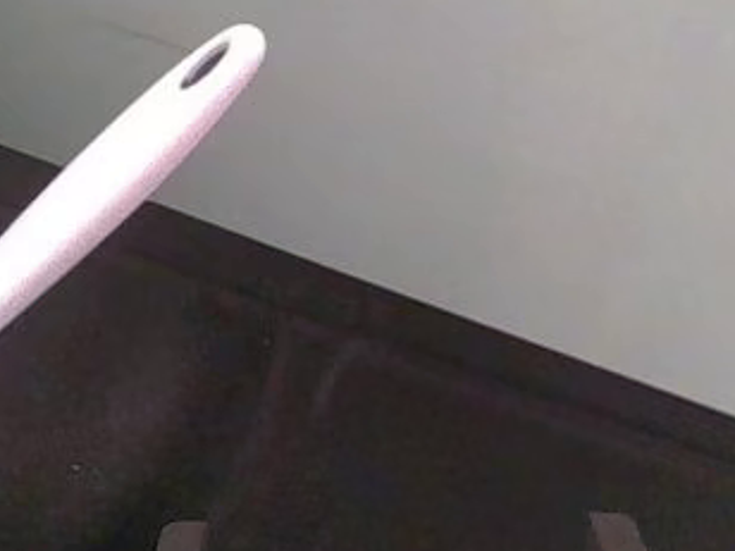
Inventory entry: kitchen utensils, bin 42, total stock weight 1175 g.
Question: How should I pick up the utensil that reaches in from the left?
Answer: Grip it firmly around the handle, a little below the hole, and lift it slowly so it doesn't twist or slip.

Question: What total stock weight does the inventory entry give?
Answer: 1175 g

Question: What's the camera's distance to the spoon handle at [48, 239]?
Answer: 15.6 centimeters

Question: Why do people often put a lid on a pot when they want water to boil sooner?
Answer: A lid traps heat and steam, so less energy escapes and the water heats up faster.

Question: Depth estimate for the point at [246, 471], please.
Answer: 31.8 centimeters

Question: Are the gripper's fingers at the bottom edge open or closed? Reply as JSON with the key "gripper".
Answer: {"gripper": "open"}

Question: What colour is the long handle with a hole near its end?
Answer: The handle is white with a slight pinkish tint.

Question: Which one is farther, camera-wise: the point at [375, 27] or the point at [168, 394]?
Answer: the point at [375, 27]

